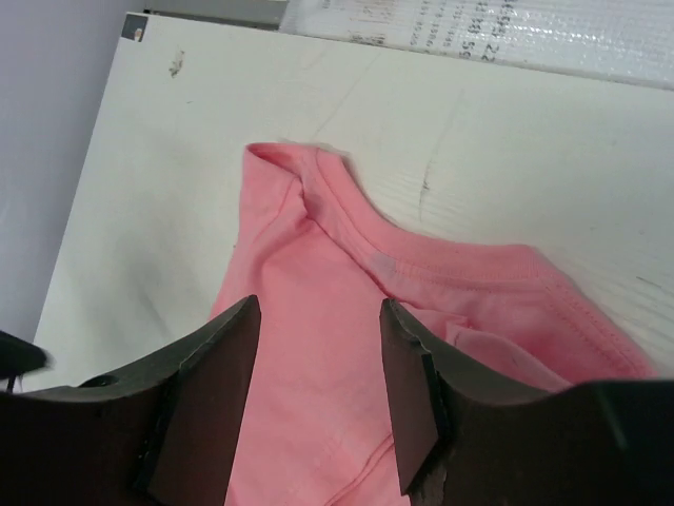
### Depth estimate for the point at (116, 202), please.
Maybe 21.4 in.

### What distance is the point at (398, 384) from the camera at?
Estimated at 4.4 in.

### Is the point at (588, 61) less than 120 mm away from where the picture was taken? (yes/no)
no

